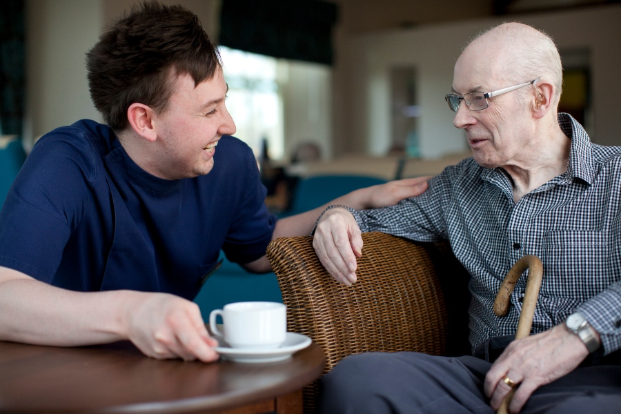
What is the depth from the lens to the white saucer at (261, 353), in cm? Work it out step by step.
Edge pixels: (215, 349), (312, 342)
Real size across the line of sight ~ 12.5 cm
Apparent size = sqrt((312 - 215)**2 + (349 - 342)**2) = 97 px
Focal length ~ 650 px
Depth = focal length * real size / apparent size = 650 * 12.5 / 97 = 83.8 cm
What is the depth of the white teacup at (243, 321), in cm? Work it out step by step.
Edge pixels: (209, 323), (286, 323)
Real size across the line of sight ~ 10.0 cm
Apparent size = 286 - 209 = 77 px
Depth = focal length * real size / apparent size = 650 * 10.0 / 77 = 84.4 cm
